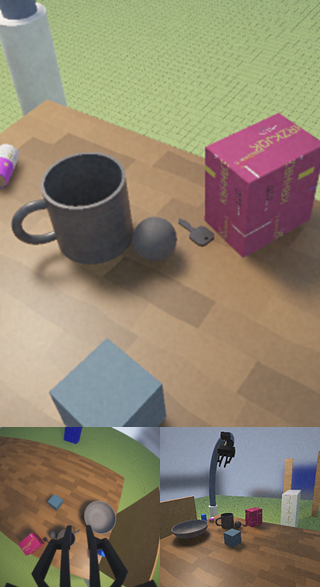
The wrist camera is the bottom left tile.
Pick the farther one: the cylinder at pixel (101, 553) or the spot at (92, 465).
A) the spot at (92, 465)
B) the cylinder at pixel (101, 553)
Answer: A
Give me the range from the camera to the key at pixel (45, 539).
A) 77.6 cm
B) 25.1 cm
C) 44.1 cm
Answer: C
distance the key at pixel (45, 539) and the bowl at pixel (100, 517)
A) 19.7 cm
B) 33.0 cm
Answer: B
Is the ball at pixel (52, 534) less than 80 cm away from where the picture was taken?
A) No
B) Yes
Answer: B
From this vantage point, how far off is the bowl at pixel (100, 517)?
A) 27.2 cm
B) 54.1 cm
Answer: B
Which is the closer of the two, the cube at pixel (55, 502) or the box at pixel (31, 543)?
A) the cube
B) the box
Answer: B
